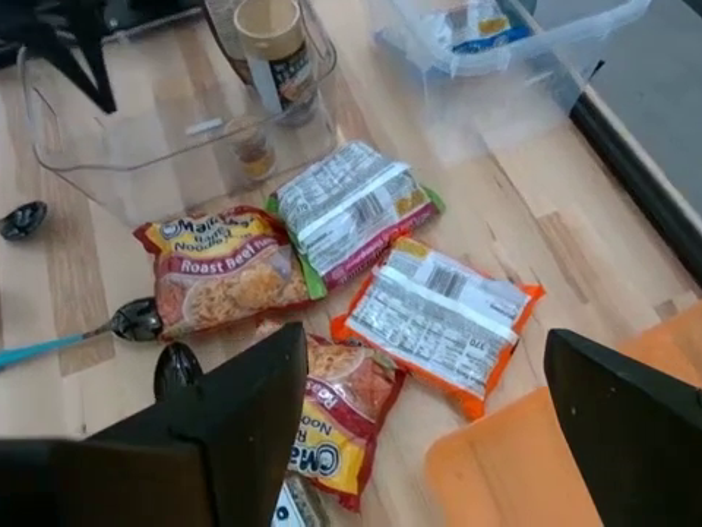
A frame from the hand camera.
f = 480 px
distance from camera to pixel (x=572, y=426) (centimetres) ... 9.0
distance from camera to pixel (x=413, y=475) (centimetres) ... 35.5
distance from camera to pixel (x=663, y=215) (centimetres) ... 41.5
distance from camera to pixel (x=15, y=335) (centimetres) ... 43.7
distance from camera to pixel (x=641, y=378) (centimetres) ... 7.6
